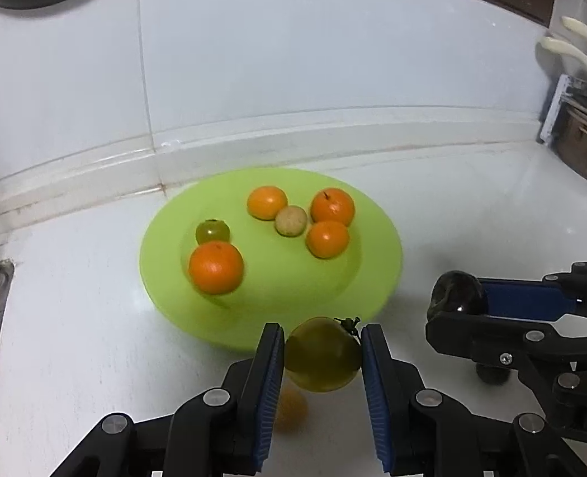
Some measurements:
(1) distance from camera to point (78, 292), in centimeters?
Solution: 25.5
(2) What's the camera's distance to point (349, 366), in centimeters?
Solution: 11.4
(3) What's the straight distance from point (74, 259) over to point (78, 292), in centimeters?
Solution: 4.7
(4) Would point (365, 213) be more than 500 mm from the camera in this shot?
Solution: No.
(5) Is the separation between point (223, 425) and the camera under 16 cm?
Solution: Yes.
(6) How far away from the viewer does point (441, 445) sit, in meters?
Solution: 0.058
